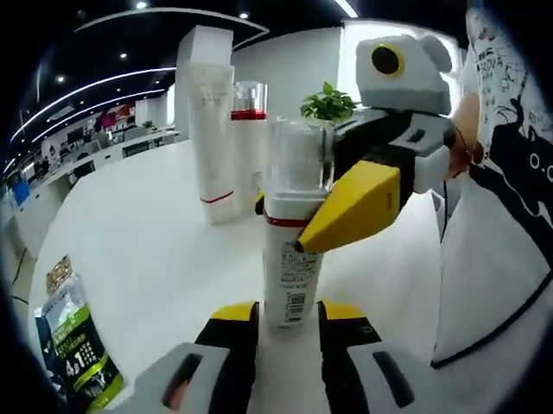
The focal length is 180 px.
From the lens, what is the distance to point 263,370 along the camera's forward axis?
0.08 meters

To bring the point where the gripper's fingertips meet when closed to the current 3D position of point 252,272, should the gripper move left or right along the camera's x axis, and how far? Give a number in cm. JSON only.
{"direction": "left", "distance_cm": 2.6}

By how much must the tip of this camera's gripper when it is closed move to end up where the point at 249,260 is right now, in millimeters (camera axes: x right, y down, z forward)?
(-31, -10, 44)

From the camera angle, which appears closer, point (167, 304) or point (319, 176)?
point (319, 176)

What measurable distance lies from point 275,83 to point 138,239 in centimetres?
297.6

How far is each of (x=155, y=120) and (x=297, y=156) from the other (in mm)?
5851

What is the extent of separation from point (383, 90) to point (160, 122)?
5.81 meters

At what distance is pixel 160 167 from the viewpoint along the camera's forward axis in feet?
1.38

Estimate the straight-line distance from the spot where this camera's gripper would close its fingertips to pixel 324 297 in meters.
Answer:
0.04

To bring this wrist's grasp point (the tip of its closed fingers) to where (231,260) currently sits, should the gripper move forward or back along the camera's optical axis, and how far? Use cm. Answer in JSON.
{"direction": "forward", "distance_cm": 4.1}

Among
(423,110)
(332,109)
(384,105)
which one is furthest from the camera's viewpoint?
(332,109)

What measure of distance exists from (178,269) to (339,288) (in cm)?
14.8

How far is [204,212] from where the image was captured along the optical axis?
20.2cm

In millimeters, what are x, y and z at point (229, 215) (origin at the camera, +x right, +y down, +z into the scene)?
(-68, -3, 219)

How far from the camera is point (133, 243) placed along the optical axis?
16.4cm

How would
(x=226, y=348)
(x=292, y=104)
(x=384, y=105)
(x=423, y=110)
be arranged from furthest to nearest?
(x=292, y=104), (x=384, y=105), (x=423, y=110), (x=226, y=348)

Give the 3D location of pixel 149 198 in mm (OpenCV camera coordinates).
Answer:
(-243, -33, 260)

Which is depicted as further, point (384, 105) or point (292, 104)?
point (292, 104)

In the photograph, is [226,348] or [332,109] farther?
[332,109]

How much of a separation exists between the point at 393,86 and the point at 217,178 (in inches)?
7.37

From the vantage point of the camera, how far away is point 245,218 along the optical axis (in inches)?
9.03

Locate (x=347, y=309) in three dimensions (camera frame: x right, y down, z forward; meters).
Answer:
(0.034, 0.050, 0.085)

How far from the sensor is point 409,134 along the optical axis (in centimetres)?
8.0

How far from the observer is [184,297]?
123 millimetres

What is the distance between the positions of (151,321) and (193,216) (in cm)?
15.3

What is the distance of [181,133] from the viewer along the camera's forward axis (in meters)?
2.18

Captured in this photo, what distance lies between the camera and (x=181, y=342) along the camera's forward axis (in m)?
0.09
